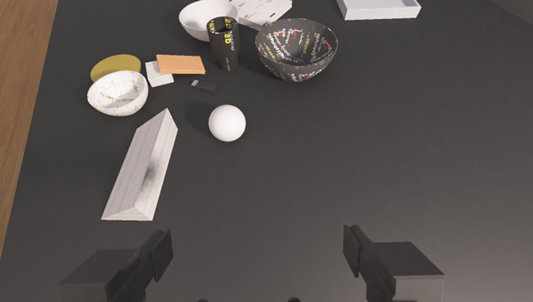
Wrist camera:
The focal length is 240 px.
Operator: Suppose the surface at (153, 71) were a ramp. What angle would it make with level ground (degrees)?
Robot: 0
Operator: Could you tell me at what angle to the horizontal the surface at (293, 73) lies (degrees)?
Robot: 71
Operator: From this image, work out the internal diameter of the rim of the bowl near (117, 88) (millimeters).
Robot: 90
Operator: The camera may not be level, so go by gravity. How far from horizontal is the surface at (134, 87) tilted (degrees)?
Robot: 53
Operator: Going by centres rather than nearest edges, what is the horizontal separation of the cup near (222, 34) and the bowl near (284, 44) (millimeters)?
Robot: 135
